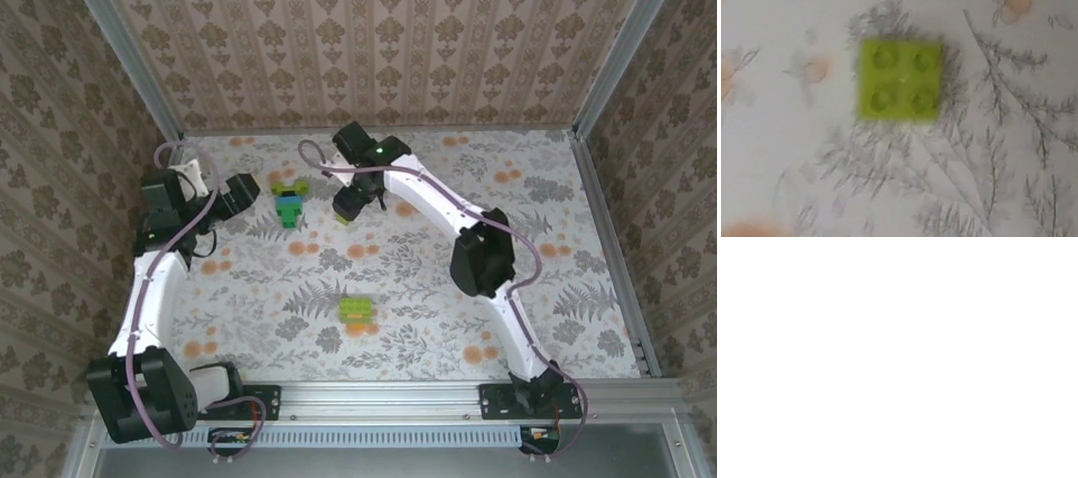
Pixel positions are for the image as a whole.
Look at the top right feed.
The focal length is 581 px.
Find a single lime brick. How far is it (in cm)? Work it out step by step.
Position in the image: (902, 77)
Opposite edges: (858, 78), (940, 81)
Size in the image = √((940 − 858)² + (81 − 78)²) = 82 px
Real size ≈ 3.2 cm
Depth = focal length × real size ÷ size in the image = 581 × 3.2 ÷ 82 = 22.7 cm
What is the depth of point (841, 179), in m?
0.243
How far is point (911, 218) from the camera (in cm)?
24.7
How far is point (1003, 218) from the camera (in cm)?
25.3
